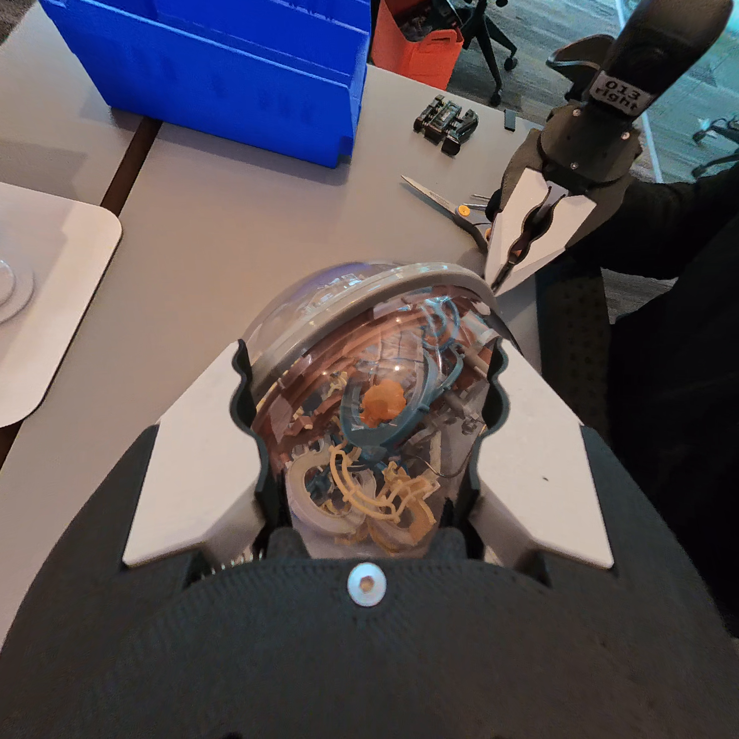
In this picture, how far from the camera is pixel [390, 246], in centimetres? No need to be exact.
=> 39
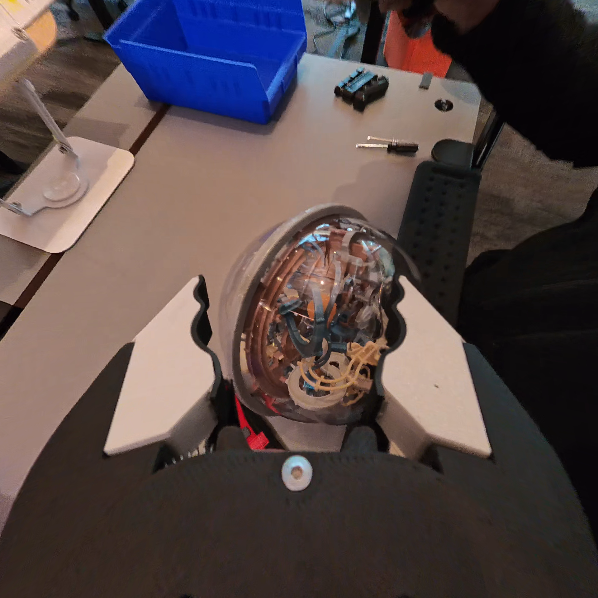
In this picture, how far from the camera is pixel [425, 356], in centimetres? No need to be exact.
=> 8
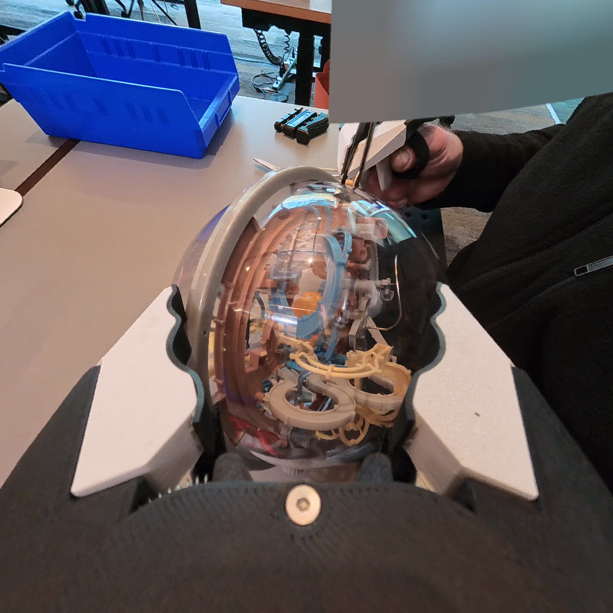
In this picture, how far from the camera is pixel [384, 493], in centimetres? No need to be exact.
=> 5
